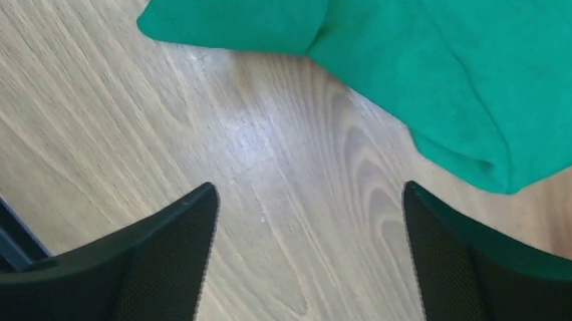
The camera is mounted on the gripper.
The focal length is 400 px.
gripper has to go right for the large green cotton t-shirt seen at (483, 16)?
Yes.
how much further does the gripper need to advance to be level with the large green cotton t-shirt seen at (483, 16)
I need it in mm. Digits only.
81
